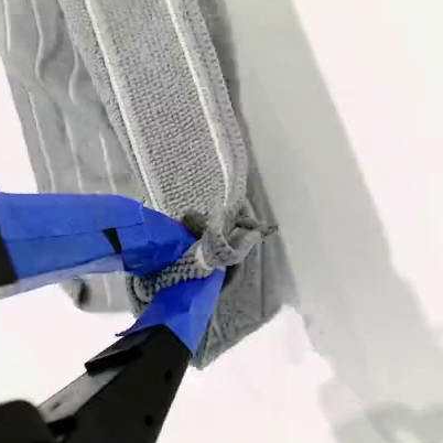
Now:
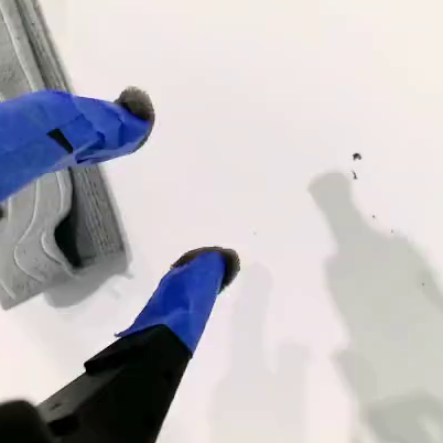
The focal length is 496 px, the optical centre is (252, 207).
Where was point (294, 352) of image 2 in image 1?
out of view
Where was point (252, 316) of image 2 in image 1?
[310, 428]
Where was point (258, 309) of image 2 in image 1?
[318, 422]
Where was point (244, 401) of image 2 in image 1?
out of view
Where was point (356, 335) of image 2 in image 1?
out of view
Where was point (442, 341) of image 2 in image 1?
out of view
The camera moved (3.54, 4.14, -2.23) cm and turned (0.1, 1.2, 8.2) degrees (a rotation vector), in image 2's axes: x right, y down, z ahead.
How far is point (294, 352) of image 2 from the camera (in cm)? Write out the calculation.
Same point in image 1: out of view, so can't triangulate
Depth by eye ≈ 24.1 cm
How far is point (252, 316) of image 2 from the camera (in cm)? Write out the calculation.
Same point in image 1: (310, 428)
Lens distortion: small
With the camera's turn undone = (310, 428) rotated by (-0.1, -1.2, -8.2) degrees = (330, 419)
Parallax in y = 419 − 316 = 103 px
Pixels from centre = 419 − 207 = 212 px
Depth = (focal length × move down − pixels from centre × move ahead) ÷ parallax = (496 × 4.14 − 212 × (-2.23)) ÷ 103 = (2053.44 − (-472.76)) ÷ 103 = 2526.2 ÷ 103 = 24.5 cm
